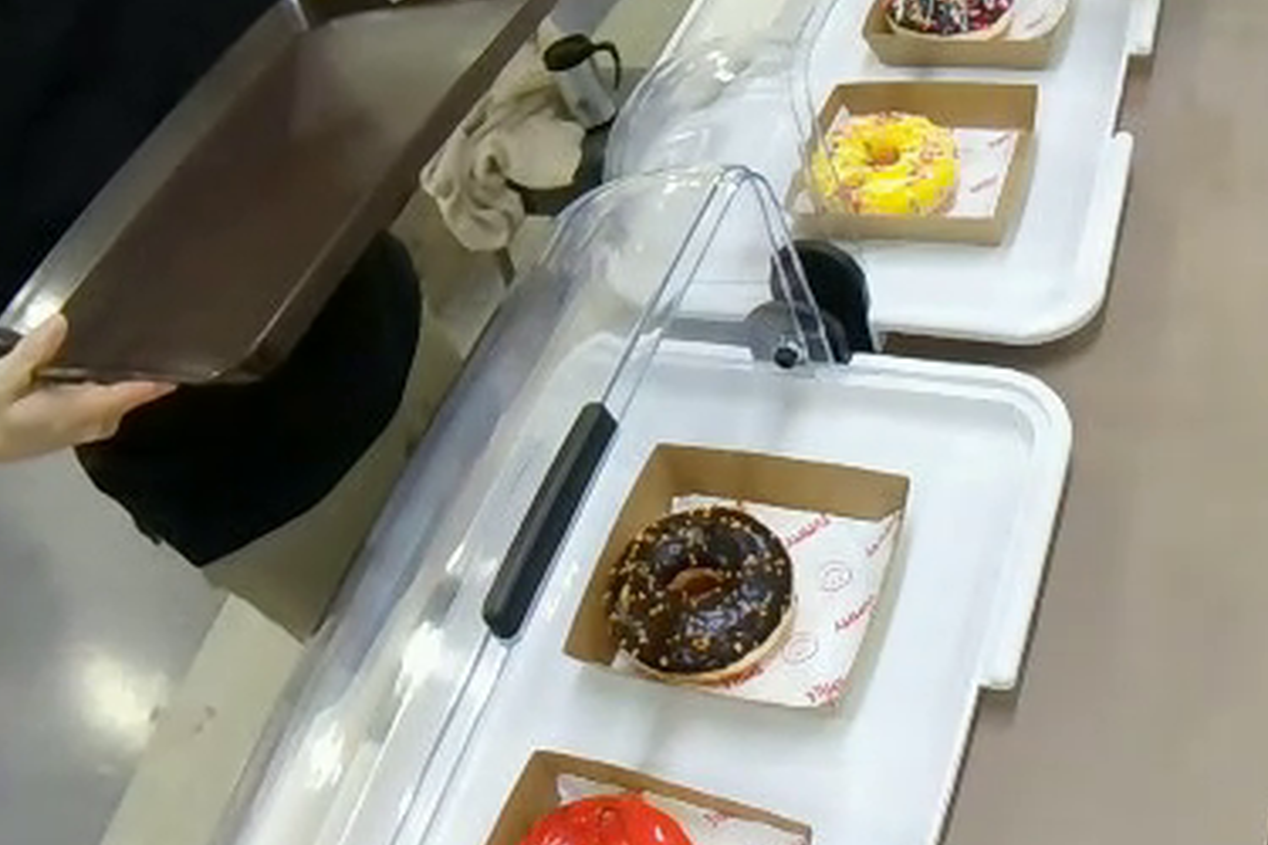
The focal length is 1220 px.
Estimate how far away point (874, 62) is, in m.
0.848
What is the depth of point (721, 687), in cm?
56.5
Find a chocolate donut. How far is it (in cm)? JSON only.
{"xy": [701, 589], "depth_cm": 58.8}
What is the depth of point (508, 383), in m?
0.471
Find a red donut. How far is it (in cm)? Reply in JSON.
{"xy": [627, 843], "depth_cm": 50.8}
